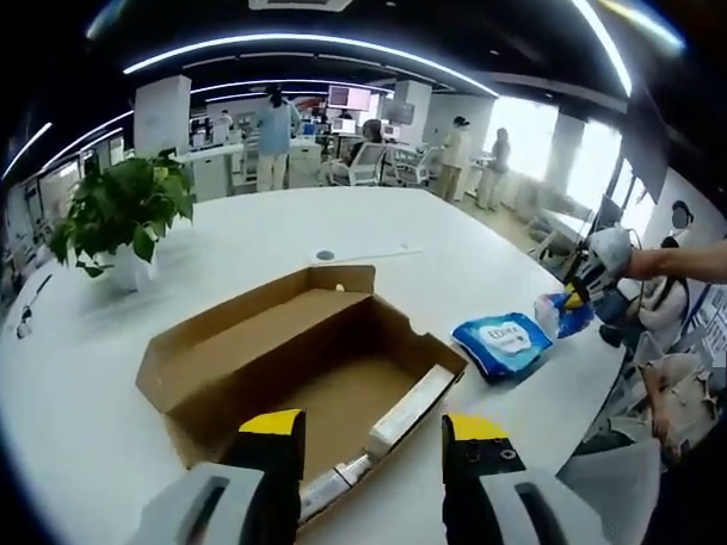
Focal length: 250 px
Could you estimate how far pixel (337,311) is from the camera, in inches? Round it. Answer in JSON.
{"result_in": 12}
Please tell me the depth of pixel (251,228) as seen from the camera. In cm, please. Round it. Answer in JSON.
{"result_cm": 66}
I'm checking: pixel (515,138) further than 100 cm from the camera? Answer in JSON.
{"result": true}
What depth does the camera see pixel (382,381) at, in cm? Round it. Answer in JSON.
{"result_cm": 31}
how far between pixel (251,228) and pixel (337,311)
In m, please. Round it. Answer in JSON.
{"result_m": 0.50}
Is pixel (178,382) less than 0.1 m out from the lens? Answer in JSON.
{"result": false}
